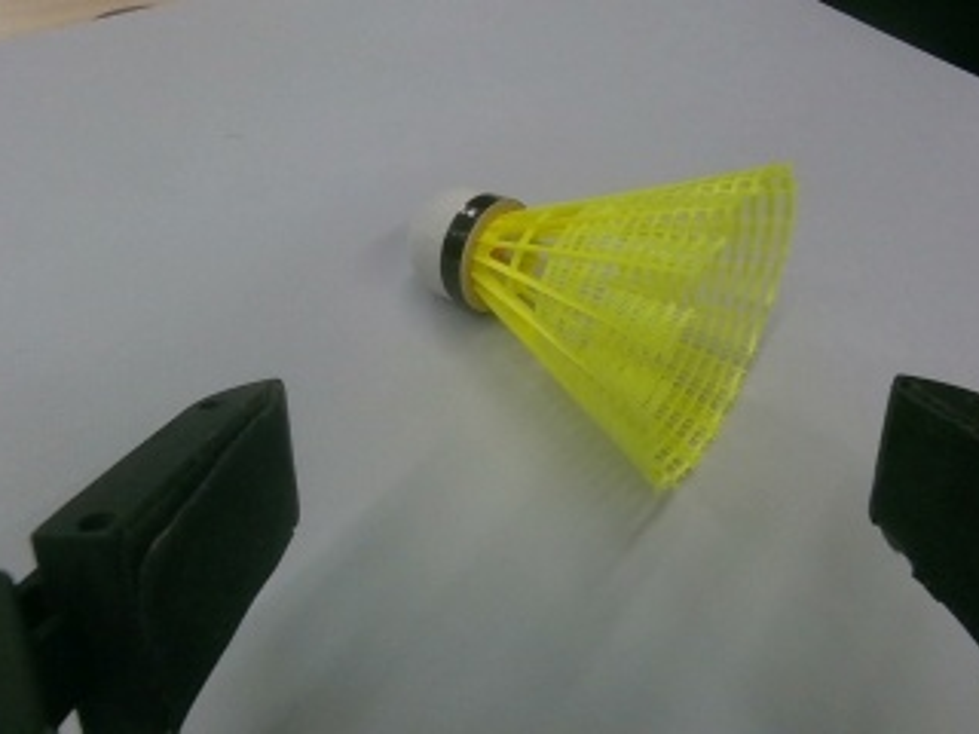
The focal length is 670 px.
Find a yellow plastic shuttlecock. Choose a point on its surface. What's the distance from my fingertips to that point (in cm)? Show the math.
Where the fingertips would meet: at (575, 411), depth ~ 11.4 cm
Yellow plastic shuttlecock: at (628, 279), depth ~ 11.3 cm
Ahead = object depth - fingertip depth = 11.3 - 11.4 = -0.1 cm
Right of the fingertips ~ 0.9 cm
Down from the fingertips ~ -2.2 cm
Straight-line distance = sqrt(ahead**2 + right**2 + down**2) = sqrt((-0.1)**2 + 0.9**2 + (-2.2)**2) = 2.4 cm
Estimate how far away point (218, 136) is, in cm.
19.1
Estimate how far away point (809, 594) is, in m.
0.133
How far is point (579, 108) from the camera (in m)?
0.228
